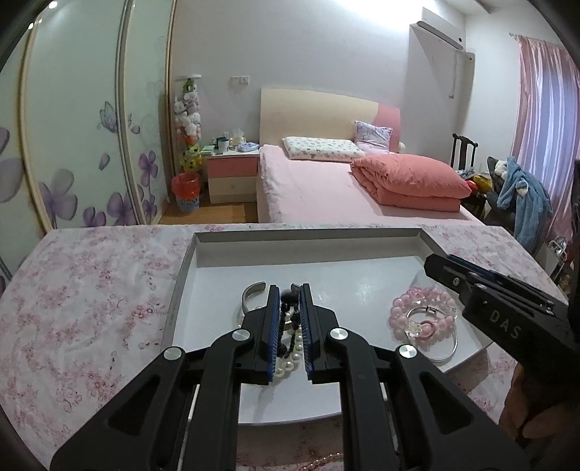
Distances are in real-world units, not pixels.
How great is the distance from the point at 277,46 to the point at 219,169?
4.231ft

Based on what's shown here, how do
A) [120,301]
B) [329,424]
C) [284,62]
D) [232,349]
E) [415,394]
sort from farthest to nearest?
[284,62]
[120,301]
[329,424]
[232,349]
[415,394]

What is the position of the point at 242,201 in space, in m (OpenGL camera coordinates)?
(-0.416, 0.303, -1.963)

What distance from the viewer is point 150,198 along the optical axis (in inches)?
59.57

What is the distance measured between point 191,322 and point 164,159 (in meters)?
2.010

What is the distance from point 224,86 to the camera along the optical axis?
164.1 centimetres

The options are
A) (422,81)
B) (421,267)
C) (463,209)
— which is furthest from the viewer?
(422,81)

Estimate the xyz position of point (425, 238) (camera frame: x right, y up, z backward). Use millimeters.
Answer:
(206, -4, -294)

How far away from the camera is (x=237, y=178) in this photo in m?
1.834

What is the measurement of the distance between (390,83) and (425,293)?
248.3 cm

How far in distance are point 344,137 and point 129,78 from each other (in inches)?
76.20

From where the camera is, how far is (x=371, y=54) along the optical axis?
1602 mm

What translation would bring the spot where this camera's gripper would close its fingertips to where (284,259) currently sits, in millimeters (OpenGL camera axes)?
(-6, 6, -140)

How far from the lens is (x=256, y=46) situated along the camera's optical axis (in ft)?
4.833

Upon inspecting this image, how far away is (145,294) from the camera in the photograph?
0.207 meters

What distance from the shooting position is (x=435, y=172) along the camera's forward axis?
1086 mm

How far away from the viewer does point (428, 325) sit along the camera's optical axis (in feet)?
0.591

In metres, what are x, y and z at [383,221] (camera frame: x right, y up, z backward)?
(0.456, 0.065, -1.015)

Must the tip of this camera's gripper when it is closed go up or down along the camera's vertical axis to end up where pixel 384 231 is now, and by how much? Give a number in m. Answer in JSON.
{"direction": "up", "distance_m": 0.040}

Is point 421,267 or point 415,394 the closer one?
point 415,394

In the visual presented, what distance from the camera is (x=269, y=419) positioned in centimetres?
12.2

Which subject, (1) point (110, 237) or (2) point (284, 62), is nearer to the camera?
(1) point (110, 237)

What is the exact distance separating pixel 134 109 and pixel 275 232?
1.534 m

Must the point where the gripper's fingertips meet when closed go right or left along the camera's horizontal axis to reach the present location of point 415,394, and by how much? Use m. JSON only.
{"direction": "right", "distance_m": 0.035}

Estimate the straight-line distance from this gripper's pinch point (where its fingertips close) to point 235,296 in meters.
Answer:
0.109

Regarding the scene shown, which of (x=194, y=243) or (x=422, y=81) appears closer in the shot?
(x=194, y=243)

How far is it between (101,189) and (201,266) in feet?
3.746
